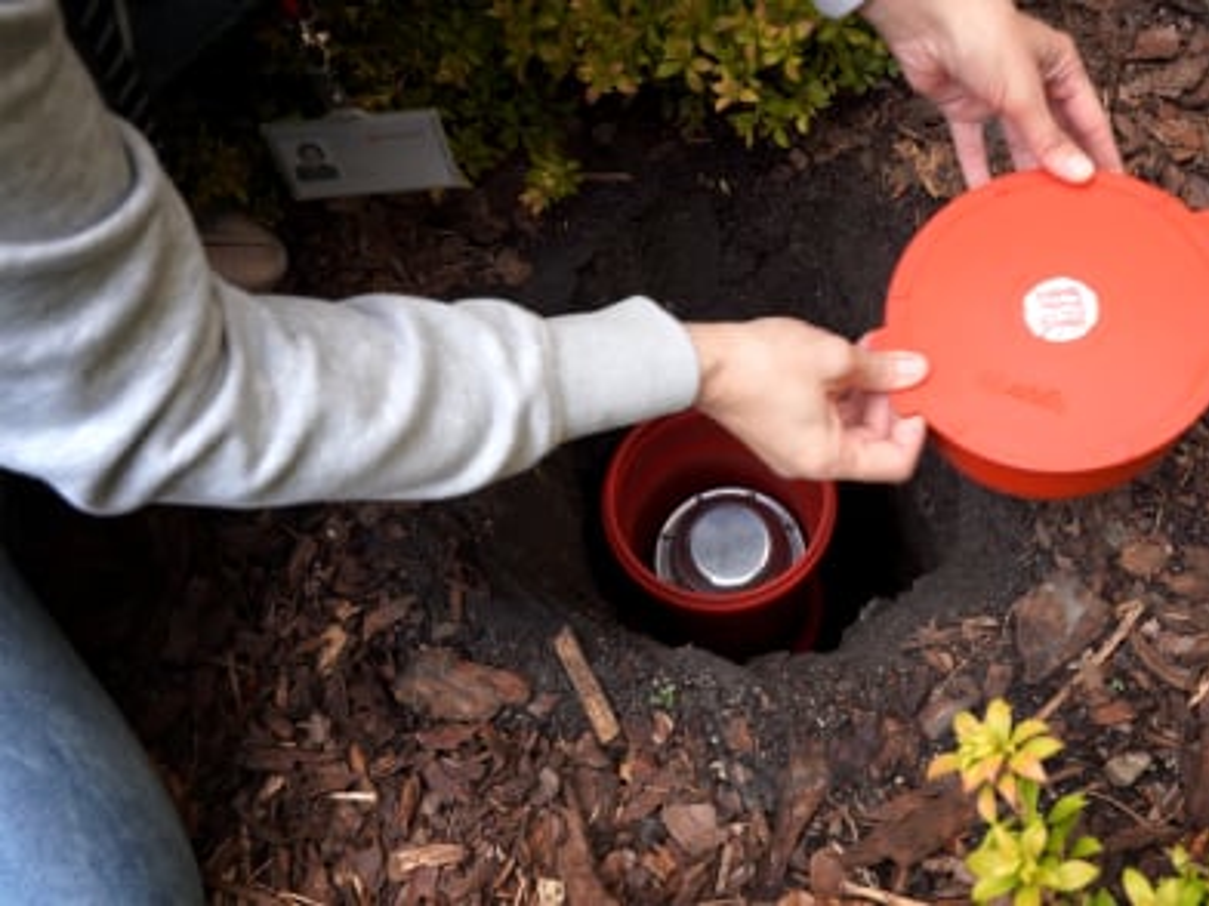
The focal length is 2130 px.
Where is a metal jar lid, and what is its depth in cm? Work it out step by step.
Location: (726, 540)
Edges: (655, 556), (800, 528)
Size in pixels = √((800 - 655)² + (556 - 528)²) = 148 px
Physical size ≈ 9.3 cm
Distance from the camera = focal length × physical size / size in pixels = 2130 × 9.3 / 148 = 133.8 cm
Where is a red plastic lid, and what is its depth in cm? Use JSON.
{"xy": [1065, 322], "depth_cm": 95.1}
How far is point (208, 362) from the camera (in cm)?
83.6
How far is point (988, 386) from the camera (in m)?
0.95
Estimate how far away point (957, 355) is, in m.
0.96
